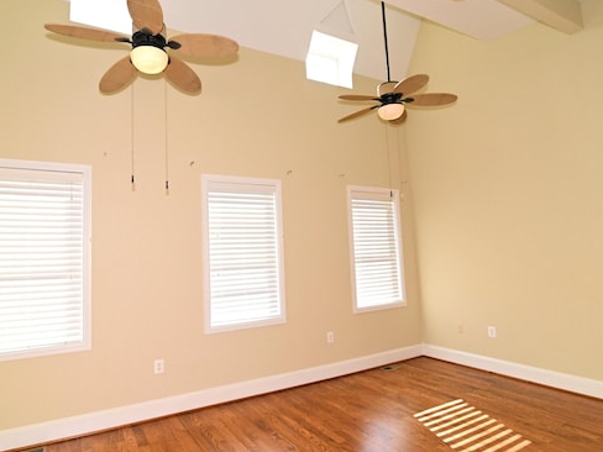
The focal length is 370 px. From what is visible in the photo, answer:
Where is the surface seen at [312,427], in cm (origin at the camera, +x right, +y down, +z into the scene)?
(8, 174, 319)

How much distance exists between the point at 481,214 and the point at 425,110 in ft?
5.37

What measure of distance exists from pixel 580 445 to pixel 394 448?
1.37 m

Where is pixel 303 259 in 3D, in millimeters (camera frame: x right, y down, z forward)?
(8, 405, 4400)

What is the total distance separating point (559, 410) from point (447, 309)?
5.59ft

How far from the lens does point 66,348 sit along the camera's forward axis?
9.74 ft

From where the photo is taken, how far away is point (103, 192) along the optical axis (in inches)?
128

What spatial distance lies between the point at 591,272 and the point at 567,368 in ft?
3.35

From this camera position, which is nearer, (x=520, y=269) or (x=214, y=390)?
(x=214, y=390)

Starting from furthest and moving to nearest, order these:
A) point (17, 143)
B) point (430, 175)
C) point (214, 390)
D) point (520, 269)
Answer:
1. point (430, 175)
2. point (520, 269)
3. point (214, 390)
4. point (17, 143)

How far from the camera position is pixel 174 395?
3423mm

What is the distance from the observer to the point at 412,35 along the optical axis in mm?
5233

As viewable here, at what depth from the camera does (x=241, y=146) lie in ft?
13.4

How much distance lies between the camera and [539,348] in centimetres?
422

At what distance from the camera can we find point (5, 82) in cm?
291

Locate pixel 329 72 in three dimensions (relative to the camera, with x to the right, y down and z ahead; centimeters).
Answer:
(36, -206, 497)

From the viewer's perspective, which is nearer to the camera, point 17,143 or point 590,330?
point 17,143

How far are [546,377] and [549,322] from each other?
573 mm

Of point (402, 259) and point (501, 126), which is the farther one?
point (402, 259)

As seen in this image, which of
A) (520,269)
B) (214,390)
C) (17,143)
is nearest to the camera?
(17,143)

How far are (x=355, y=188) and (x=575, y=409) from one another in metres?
3.13

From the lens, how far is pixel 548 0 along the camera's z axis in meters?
3.61

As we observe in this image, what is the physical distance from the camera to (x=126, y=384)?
321 centimetres
